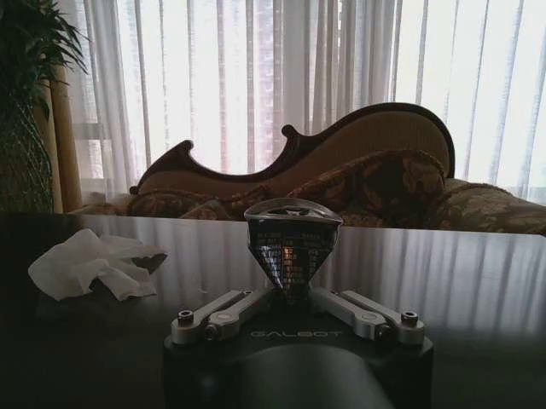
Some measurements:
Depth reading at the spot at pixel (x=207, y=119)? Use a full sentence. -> Relative to the camera, the spot at pixel (x=207, y=119) sits at a depth of 2.31 m.
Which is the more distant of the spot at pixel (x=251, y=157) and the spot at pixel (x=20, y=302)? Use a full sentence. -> Between the spot at pixel (x=251, y=157) and the spot at pixel (x=20, y=302), the one lying at greater depth is the spot at pixel (x=251, y=157).
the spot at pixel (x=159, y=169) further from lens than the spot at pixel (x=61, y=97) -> Nope
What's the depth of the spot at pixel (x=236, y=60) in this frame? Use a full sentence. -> The range from the camera to the spot at pixel (x=236, y=60) is 2.20 m.
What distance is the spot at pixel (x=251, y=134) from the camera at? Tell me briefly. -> The depth of the spot at pixel (x=251, y=134) is 2.29 m.
